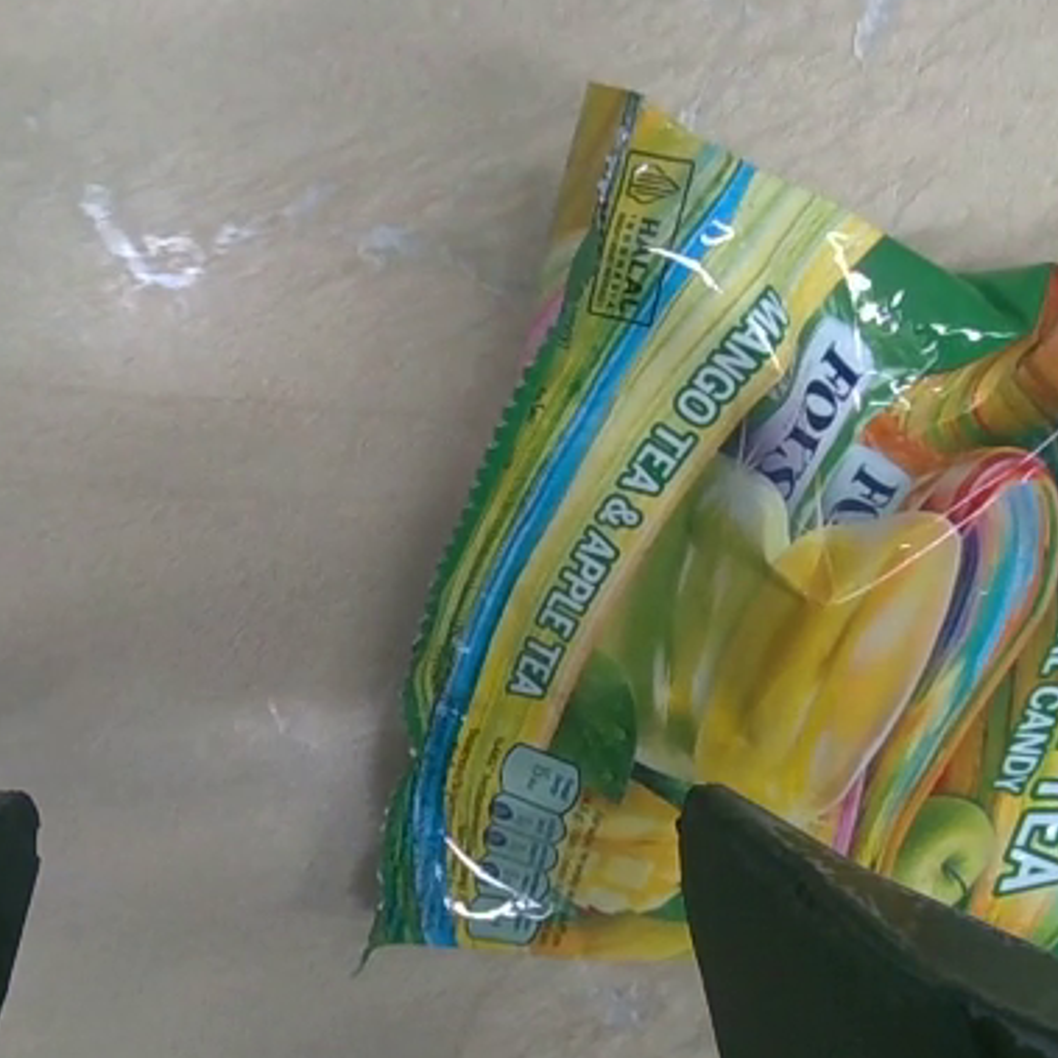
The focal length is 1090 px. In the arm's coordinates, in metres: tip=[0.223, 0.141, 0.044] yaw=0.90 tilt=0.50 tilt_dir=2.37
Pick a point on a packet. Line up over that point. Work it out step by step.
Packet: at (869, 540)
Where the gripper would land: (353, 717)
Gap right in the picture ≈ 0.067 m
Gap up in the picture ≈ 0.038 m
Picture right, in the arm's axes = (cos(yaw), sin(yaw)) = (cos(0.90), sin(0.90)) = (0.622, 0.783)
Picture up, in the arm's axes = (-sin(yaw), cos(yaw)) = (-0.783, 0.622)
Move = gap right × picture right + gap up × picture up = 0.067 × (0.622, 0.783) + 0.038 × (-0.783, 0.622) = (0.012, 0.076) m
New position = tip + move = (0.223, 0.141) + (0.012, 0.076) = (0.235, 0.217) m
Length of the move = √(0.012² + 0.076²) = 0.077 m
Lined up to begin with (within 0.02 m)? 0.077 ≥ 0.02, so no
